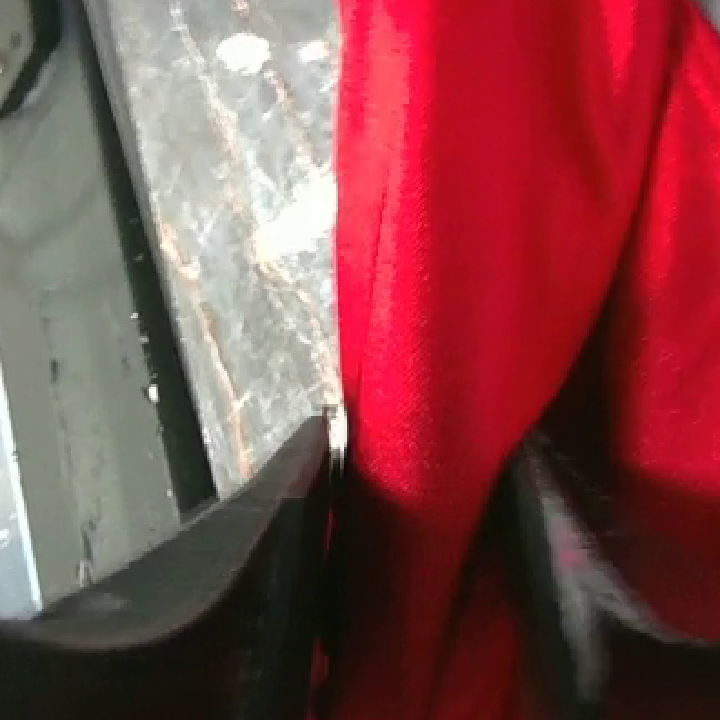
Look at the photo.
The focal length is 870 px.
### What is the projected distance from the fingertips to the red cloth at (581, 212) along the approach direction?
1.0cm

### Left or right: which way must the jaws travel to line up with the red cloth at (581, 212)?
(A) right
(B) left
(A) right

